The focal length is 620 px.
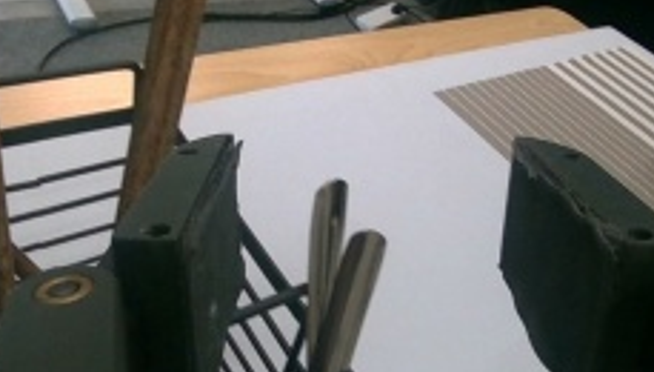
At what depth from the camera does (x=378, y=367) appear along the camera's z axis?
306 millimetres

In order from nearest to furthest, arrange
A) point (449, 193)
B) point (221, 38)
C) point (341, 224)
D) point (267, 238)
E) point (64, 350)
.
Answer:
point (64, 350) → point (341, 224) → point (267, 238) → point (449, 193) → point (221, 38)

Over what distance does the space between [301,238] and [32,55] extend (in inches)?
52.67

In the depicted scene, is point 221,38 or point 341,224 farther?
point 221,38

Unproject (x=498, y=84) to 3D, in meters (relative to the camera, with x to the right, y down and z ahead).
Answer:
(0.150, -0.088, 0.540)

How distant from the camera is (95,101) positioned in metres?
0.431

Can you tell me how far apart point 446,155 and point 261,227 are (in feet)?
0.525

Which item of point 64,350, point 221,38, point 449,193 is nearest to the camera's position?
point 64,350

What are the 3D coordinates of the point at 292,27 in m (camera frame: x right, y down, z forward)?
(-0.101, -0.468, 1.839)

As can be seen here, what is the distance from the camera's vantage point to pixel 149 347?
8.0cm

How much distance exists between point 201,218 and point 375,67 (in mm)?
484

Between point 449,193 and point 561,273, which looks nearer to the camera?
point 561,273

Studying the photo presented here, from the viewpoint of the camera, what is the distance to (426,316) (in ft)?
1.103

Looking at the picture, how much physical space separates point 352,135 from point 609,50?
14.23 inches

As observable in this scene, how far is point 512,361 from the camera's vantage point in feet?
1.069

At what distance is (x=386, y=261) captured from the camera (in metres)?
0.359

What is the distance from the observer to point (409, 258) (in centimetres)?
36.6

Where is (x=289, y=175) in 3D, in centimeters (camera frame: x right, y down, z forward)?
(-2.4, -0.6, 39.6)

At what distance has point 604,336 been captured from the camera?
7.9 centimetres

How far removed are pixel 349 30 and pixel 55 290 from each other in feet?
6.201

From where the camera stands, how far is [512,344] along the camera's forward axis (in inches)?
13.16

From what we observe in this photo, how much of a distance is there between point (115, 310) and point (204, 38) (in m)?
1.707

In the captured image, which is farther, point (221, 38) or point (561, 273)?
point (221, 38)
